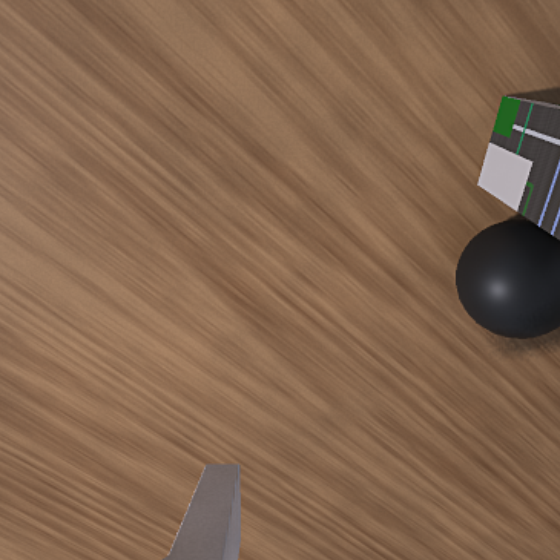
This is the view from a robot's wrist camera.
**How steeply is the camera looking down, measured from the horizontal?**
Around 65°.

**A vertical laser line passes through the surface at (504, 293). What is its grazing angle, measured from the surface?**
Around 52°.

